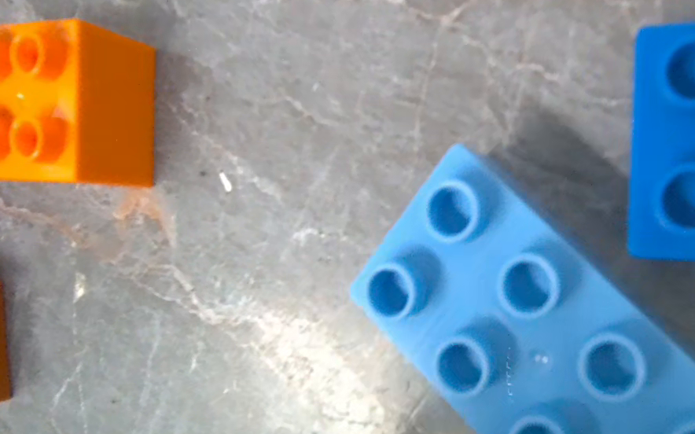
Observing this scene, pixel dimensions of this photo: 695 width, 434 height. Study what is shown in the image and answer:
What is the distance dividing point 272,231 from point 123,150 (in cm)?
3.9

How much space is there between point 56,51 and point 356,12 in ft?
0.20

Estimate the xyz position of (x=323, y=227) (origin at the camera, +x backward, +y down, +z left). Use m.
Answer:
(-0.120, 0.002, 0.004)

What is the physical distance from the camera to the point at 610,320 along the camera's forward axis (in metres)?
0.07

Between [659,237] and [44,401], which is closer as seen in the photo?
[659,237]

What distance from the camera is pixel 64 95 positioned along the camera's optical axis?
0.13m

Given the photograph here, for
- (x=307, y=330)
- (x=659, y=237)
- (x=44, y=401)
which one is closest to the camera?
(x=659, y=237)

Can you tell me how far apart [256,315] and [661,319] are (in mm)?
88

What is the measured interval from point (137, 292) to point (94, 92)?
4.5 cm

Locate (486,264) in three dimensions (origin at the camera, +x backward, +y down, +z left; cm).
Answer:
(-8.0, 0.7, -2.2)

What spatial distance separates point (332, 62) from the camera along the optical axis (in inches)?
4.70

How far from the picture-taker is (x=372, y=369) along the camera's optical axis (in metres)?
0.11

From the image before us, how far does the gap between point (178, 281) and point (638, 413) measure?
10.9cm

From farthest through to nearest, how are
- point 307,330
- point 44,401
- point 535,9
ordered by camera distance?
point 44,401 > point 307,330 > point 535,9

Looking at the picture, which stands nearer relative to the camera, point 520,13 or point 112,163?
point 520,13

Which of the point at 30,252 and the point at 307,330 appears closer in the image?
the point at 307,330

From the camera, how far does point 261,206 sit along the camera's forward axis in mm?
129

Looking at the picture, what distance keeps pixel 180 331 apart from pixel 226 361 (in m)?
0.01

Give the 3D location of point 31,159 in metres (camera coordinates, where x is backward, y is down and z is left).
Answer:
(-0.128, -0.010, 0.062)

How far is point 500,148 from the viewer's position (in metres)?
0.10

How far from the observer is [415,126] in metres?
0.11

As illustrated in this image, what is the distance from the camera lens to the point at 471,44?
0.339 ft

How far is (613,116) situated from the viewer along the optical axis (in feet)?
0.29
